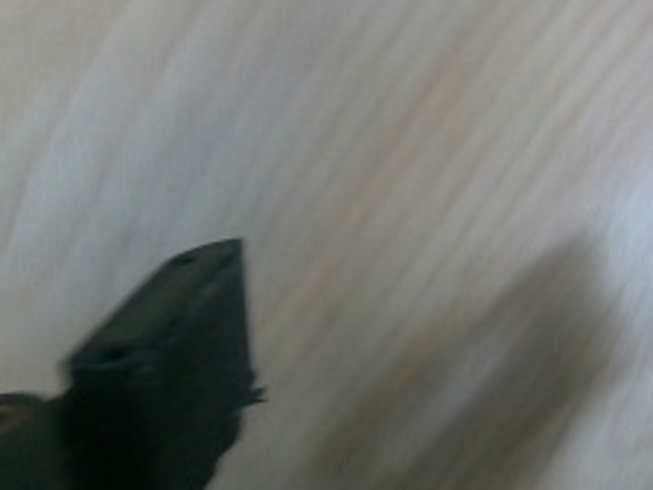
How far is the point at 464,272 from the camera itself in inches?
4.93

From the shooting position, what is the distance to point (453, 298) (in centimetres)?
12.6

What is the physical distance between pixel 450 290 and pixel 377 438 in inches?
1.34

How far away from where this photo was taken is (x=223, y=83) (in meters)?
0.132

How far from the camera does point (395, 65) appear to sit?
12.6 cm

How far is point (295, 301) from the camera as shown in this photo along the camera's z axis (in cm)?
13.0

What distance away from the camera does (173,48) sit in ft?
0.437

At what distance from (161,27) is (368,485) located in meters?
0.102

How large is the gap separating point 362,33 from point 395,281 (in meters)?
0.050

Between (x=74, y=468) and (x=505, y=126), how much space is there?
9.4cm

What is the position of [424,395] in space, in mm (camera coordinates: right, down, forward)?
(20, 31, 127)

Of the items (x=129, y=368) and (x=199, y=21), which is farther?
(x=199, y=21)

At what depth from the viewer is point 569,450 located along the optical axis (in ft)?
0.402

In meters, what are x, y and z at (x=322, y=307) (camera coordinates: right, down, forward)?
(0.000, 0.013, 0.129)

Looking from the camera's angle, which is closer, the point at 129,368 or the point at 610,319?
the point at 129,368

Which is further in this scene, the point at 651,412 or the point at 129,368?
the point at 651,412

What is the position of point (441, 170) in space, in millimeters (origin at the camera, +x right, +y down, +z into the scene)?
(23, -15, 125)

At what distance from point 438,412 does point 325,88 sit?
69 millimetres

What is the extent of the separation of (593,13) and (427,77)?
0.116 feet

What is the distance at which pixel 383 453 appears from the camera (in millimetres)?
128

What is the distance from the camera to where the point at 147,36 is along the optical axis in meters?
0.134
